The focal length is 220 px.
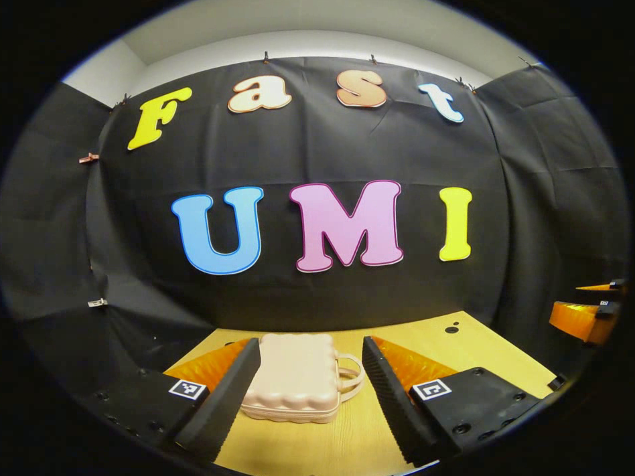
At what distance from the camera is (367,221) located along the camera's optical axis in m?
0.712

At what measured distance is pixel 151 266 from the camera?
2.288 feet

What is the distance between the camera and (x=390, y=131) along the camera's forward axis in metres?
0.694

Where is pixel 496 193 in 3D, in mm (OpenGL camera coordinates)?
(820, 236, -715)

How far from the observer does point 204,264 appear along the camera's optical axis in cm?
69.8

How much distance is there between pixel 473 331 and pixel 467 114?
1.124m

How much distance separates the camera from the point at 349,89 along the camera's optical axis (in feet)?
2.209

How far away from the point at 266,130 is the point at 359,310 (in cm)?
82.7

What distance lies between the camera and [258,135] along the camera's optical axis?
0.670 metres

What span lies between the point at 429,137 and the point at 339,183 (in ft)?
1.488

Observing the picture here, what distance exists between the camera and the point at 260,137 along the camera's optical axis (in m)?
0.671

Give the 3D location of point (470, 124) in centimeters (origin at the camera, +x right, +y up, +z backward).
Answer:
(73.2, 62.3, -69.6)

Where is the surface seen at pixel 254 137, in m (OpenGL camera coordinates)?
(-0.223, 0.405, -0.670)

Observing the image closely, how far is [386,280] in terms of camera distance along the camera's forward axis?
2.448 ft

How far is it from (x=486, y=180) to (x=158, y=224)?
138.8cm

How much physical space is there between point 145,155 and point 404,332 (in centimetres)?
138.3

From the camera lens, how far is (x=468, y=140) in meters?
0.696

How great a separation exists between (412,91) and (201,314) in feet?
4.789
